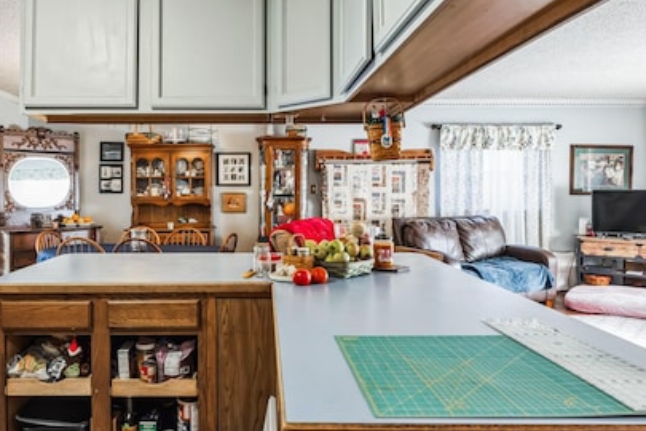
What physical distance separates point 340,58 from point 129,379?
1.60m

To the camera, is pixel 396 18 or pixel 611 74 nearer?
pixel 396 18

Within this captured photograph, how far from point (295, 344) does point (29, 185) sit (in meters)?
5.64

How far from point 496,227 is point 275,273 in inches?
183

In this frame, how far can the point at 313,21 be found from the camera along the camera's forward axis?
2196mm

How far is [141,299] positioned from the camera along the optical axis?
6.73ft

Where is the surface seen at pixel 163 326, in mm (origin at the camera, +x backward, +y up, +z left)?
(-2072, -451, 656)

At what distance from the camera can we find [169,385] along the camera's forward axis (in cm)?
213

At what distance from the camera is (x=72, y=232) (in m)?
5.64

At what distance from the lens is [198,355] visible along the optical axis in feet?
7.01

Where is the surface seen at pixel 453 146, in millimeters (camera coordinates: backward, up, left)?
(-6566, 873, -1584)

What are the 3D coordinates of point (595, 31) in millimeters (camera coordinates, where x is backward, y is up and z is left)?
(-3862, 1327, -1924)

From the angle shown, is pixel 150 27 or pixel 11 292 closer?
pixel 11 292

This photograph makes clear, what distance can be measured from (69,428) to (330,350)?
151cm

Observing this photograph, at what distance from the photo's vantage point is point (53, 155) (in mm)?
5781

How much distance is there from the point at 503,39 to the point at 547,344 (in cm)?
79

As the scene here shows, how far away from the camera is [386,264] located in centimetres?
240

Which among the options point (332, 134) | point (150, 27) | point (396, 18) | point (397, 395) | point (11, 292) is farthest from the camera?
point (332, 134)

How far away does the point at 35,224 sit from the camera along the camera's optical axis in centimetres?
551

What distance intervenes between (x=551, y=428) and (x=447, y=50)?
41.8 inches

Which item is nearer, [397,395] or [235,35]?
[397,395]

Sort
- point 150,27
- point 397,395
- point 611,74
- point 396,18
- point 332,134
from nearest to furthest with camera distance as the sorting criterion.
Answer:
point 397,395
point 396,18
point 150,27
point 611,74
point 332,134

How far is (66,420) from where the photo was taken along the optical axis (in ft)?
6.94
